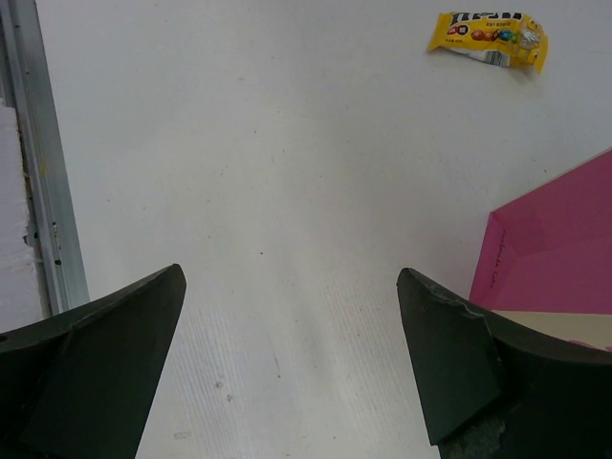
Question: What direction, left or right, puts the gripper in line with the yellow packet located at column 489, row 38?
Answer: Right, I think.

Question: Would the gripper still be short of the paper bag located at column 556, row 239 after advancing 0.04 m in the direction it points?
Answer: yes

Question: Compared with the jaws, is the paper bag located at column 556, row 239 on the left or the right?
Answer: From what I can see, right.

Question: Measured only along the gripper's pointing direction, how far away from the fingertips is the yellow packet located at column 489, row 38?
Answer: 0.338 m from the fingertips.

